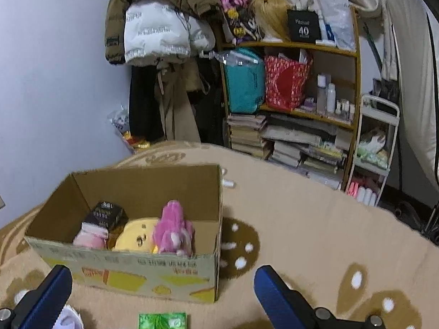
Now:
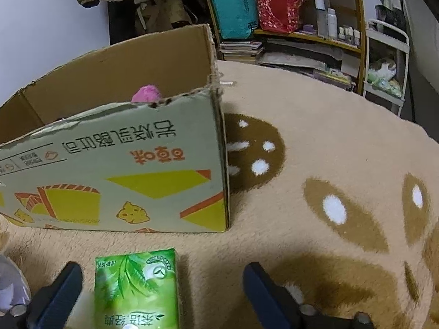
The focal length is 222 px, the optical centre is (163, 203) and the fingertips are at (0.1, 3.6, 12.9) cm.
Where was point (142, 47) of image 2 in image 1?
[171, 173]
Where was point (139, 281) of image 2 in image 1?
[166, 328]
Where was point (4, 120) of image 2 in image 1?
[59, 198]
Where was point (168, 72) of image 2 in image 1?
[188, 192]
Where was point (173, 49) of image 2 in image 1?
[194, 179]
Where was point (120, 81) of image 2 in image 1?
[152, 190]
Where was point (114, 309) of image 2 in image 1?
out of view
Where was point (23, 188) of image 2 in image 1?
[92, 266]
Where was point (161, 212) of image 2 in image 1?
[179, 292]
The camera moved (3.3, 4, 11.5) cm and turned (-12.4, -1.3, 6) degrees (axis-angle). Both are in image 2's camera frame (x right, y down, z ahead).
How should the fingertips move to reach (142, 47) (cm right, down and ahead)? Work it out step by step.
Same point in image 1: (171, 173)
Lens distortion: too large to triangulate
Depth ≈ 17.2 cm
Right of the camera ≈ -2.0 cm
Down from the camera ≈ -14.8 cm
From the fingertips = (right, down, depth) - fingertips = (-2.0, -14.8, 17.2) - (0.1, 3.6, 12.9) = (-2.1, -18.4, 4.3) cm
Between the fingers? no
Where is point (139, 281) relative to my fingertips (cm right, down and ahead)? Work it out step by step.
Same point in image 1: (166, 328)
Lens distortion: too large to triangulate
Depth ≈ 12.1 cm
Right of the camera = (x - centre x) · depth / focal length = (139 - 163) · 12.1 / 222 = -1.3 cm
Down from the camera = (y - centre y) · depth / focal length = (281 - 203) · 12.1 / 222 = 4.3 cm
From the fingertips = (right, down, depth) - fingertips = (-1.3, 4.3, 12.1) - (0.1, 3.6, 12.9) = (-1.4, 0.7, -0.8) cm
Between the fingers? yes
